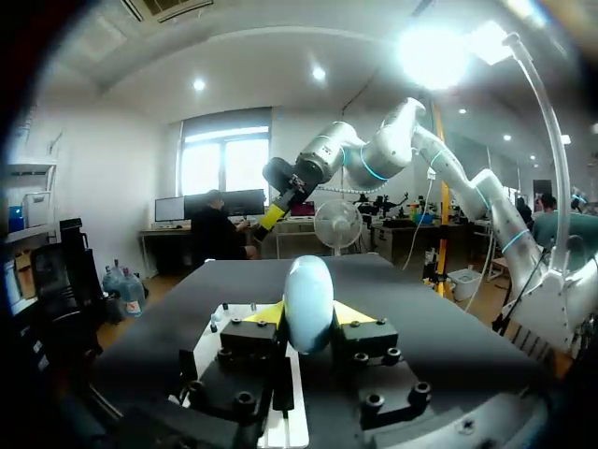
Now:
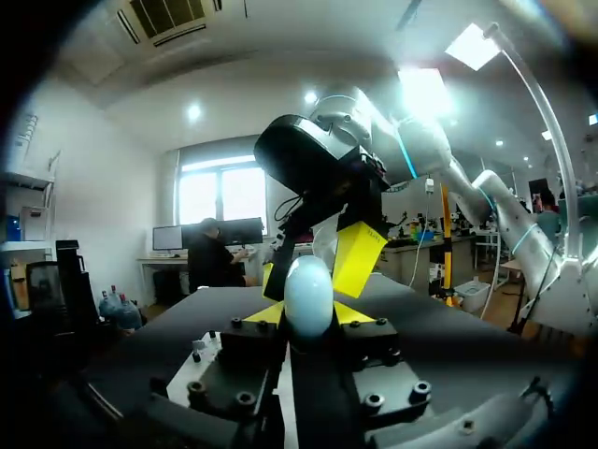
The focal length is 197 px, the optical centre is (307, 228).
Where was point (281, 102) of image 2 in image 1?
[287, 78]
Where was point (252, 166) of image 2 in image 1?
[257, 138]
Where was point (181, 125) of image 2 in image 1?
[185, 99]
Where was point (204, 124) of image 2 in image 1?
[208, 98]
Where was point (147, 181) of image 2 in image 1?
[149, 154]
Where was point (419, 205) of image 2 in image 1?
[421, 187]
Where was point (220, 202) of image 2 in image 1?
[223, 172]
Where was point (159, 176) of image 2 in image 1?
[162, 148]
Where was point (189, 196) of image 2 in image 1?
[192, 167]
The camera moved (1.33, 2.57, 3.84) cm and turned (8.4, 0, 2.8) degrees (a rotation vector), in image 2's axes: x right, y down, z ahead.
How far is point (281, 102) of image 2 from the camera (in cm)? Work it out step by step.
In image 1: (287, 78)
Lens distortion: too large to triangulate
Estimated depth ≈ 211.7 cm
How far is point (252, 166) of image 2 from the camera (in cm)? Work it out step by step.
In image 1: (257, 138)
Lens distortion: too large to triangulate
Estimated depth ≈ 285.1 cm
